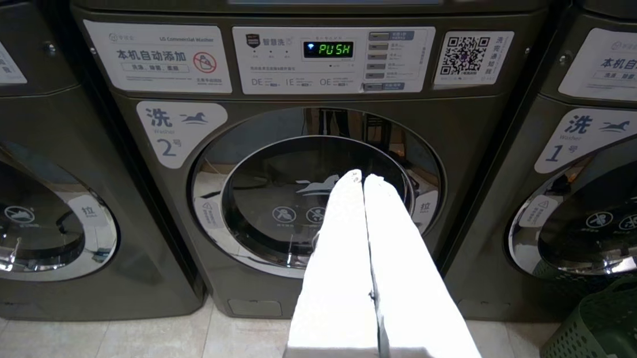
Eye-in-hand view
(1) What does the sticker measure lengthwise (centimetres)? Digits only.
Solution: 18.2
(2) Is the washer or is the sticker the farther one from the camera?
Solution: washer
